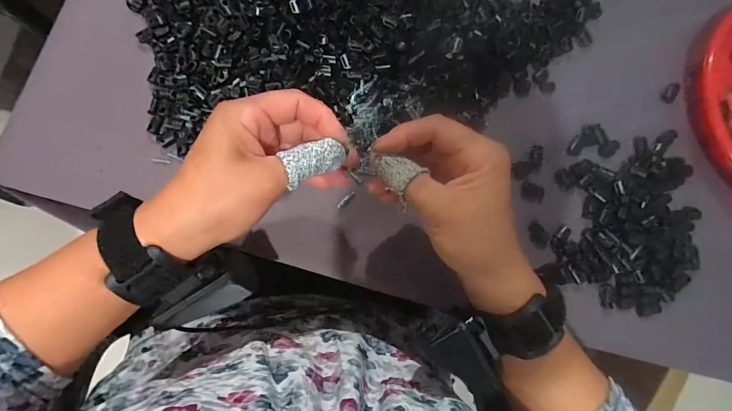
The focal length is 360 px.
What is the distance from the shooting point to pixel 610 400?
0.24m

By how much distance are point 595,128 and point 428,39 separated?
199 millimetres

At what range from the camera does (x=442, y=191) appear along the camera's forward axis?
0.720 feet

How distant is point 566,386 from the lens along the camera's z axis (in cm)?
23.7

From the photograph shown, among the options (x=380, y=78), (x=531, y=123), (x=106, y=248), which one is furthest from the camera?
(x=531, y=123)

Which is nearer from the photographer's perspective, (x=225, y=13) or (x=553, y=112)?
(x=225, y=13)

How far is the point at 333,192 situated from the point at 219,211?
0.423 feet

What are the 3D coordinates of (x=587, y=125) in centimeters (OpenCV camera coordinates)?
(22.7, -8.2, 36.6)

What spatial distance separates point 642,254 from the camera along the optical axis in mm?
338

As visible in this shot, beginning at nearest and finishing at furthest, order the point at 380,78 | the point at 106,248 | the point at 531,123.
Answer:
the point at 106,248, the point at 380,78, the point at 531,123

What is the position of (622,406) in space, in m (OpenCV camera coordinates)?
(0.172, 0.135, 0.239)

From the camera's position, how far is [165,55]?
321 millimetres

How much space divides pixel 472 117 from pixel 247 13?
225mm

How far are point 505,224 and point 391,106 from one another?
0.514 ft

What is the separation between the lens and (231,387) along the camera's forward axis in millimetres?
207

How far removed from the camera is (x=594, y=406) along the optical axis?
235 mm

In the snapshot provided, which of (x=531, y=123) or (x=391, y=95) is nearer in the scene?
(x=391, y=95)

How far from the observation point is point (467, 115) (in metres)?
0.34

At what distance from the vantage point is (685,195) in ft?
1.18

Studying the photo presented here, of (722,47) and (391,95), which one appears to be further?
(722,47)

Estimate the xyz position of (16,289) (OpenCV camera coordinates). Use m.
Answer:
(-0.186, 0.044, 0.190)

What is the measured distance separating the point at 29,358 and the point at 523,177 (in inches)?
15.07

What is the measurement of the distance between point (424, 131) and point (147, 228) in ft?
0.57
